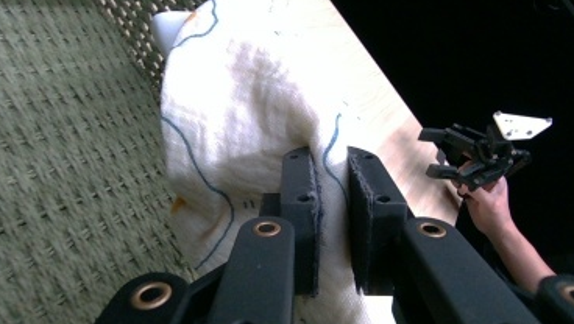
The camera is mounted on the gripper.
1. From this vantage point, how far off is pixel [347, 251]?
approx. 9.1 cm
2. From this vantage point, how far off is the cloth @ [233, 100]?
approx. 11.7 cm
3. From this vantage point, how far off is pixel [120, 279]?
approx. 22.1 cm
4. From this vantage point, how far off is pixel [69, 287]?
approx. 20.2 cm
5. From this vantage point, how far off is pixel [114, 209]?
approx. 23.6 cm
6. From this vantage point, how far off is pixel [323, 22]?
approx. 61.7 cm
